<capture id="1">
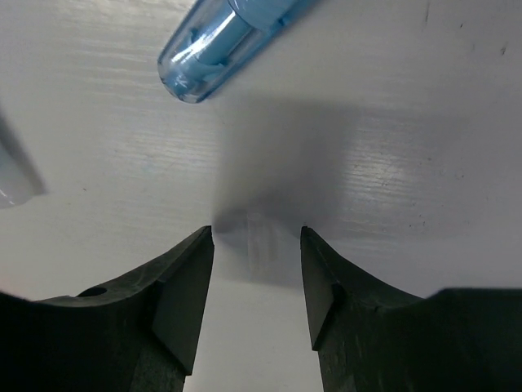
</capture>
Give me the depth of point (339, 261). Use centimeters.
9.9 centimeters
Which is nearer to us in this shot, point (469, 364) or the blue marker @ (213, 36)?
point (469, 364)
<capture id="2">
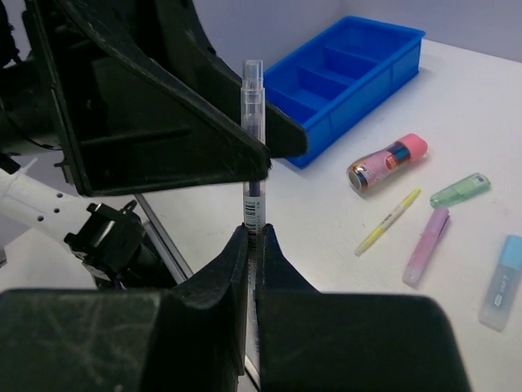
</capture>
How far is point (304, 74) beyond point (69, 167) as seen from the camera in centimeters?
53.5 centimeters
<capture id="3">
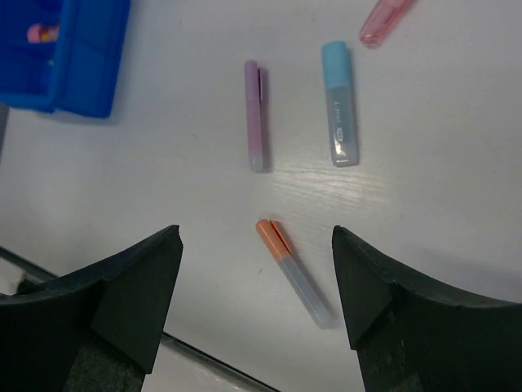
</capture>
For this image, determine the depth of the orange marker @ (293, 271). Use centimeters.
30.3 centimeters
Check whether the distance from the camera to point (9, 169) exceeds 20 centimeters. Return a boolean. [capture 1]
false
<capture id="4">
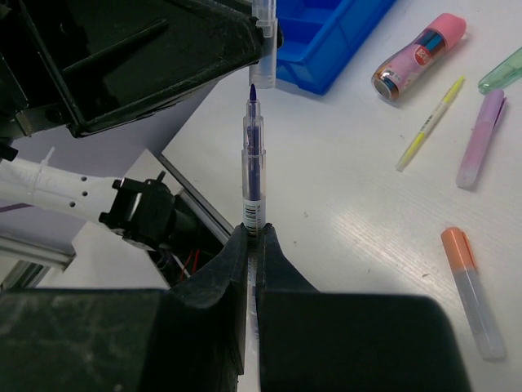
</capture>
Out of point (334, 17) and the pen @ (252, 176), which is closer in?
the pen @ (252, 176)
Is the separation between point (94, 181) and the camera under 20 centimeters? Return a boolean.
false
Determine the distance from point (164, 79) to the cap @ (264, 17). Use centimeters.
4.4 centimeters
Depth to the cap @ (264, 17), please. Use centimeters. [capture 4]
11.1 centimeters
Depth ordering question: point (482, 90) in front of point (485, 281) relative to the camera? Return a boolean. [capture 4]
false
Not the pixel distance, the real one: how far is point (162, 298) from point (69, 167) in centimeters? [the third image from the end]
13.0 centimeters
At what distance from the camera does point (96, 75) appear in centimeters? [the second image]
13.4 centimeters
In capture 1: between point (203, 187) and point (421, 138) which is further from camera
point (203, 187)
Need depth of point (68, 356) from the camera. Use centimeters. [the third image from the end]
3.0 centimeters
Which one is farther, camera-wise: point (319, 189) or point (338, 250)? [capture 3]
point (319, 189)
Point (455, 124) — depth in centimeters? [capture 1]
11.6 centimeters
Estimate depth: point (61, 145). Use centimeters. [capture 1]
13.7 centimeters
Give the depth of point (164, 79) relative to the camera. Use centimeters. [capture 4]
12.3 centimeters
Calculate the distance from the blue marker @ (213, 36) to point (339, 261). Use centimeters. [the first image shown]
7.9 centimeters
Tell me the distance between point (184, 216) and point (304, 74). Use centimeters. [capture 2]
38.2 centimeters
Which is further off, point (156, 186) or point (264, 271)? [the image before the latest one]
point (156, 186)
